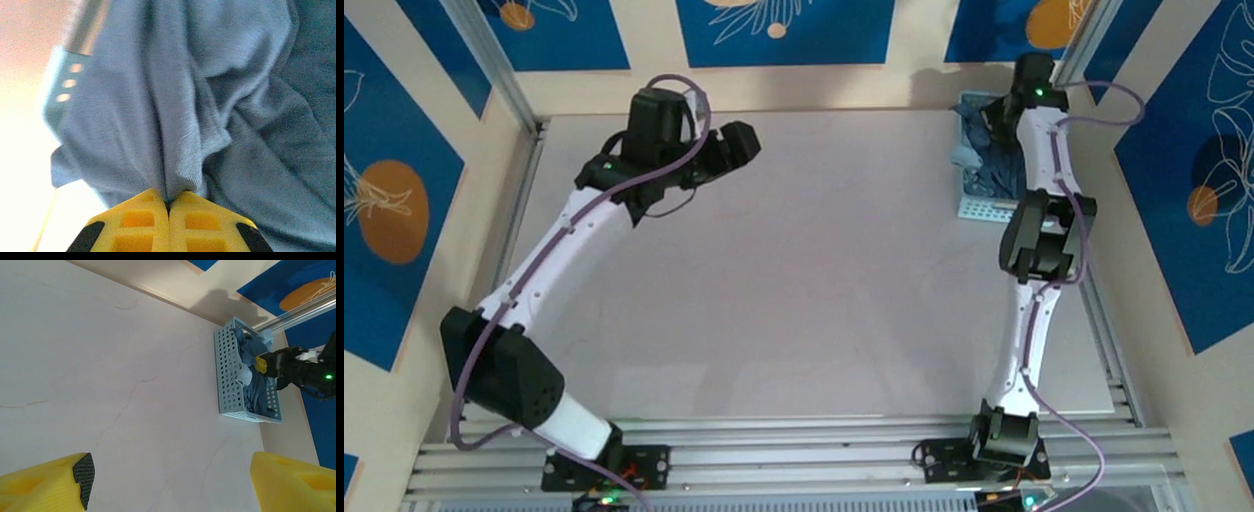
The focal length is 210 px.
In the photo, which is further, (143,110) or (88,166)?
(88,166)

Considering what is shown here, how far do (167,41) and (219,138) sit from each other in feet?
0.167

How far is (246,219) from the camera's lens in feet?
0.214

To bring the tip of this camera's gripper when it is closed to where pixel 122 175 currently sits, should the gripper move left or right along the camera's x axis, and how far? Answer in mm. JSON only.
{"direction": "left", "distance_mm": 28}

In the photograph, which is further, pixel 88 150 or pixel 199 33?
pixel 88 150

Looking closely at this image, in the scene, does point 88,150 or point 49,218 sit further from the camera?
point 49,218

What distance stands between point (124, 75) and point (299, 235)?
119 mm

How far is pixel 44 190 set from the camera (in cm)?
29.5

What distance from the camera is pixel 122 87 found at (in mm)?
108

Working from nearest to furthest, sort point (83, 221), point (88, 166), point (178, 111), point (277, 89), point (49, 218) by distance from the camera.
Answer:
point (178, 111) < point (277, 89) < point (88, 166) < point (83, 221) < point (49, 218)

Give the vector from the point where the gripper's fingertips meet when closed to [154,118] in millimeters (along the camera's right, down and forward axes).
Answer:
(-7, -37, 2)

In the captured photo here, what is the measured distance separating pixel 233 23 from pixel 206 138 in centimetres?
5.7

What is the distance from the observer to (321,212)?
0.099m

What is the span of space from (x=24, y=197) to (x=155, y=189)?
0.271m

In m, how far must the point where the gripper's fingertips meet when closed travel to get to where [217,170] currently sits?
0.036

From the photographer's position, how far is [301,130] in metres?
0.104

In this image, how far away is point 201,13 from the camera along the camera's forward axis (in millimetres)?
99

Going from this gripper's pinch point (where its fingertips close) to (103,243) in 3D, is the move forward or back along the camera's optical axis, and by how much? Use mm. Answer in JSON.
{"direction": "back", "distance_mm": 41}

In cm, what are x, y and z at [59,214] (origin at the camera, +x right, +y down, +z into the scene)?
(-16.6, 13.6, 31.5)

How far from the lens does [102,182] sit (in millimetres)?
131

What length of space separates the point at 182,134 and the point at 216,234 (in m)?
0.039

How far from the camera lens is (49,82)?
0.527ft

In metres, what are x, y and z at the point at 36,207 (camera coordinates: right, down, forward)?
(-0.194, 0.121, 0.303)

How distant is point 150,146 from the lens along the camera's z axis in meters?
0.092

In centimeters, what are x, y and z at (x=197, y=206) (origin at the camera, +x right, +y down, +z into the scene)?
(1.1, 2.9, 7.4)

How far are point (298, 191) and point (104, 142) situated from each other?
11.1 cm

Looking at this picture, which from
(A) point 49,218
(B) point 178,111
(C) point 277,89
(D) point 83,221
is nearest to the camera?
(B) point 178,111
